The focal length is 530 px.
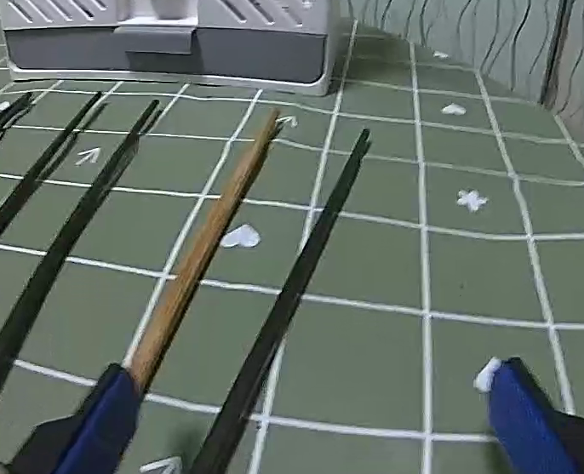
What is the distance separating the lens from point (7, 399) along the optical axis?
5.76 inches

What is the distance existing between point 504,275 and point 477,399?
0.063 meters

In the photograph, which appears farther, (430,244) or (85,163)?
(85,163)

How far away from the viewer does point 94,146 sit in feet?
0.857

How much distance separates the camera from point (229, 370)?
161mm

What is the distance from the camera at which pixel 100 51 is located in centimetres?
32.0

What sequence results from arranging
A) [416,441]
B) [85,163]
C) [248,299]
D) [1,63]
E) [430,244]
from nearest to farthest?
[416,441], [248,299], [430,244], [85,163], [1,63]

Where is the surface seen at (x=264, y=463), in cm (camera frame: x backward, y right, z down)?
(-13.7, -0.8, 6.3)

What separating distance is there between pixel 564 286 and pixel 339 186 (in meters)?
0.108

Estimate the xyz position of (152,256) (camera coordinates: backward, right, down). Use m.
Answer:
(-0.199, -0.054, 0.008)

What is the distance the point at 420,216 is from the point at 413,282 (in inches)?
1.65

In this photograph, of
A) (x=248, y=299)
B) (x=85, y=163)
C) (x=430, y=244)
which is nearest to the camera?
(x=248, y=299)

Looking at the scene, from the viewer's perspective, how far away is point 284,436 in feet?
0.473

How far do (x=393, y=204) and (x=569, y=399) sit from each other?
11.4 cm

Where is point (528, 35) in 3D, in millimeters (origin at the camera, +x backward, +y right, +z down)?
(-533, 273, -235)

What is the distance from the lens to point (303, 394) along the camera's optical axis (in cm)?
15.5

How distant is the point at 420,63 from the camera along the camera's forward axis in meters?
0.371

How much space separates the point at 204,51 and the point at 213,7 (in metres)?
0.030

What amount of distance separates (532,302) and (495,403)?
8.5 cm

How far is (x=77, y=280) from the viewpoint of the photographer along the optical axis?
7.40 inches

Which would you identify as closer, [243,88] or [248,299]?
[248,299]

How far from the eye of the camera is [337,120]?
0.291 metres

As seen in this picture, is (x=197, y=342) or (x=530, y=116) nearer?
(x=197, y=342)
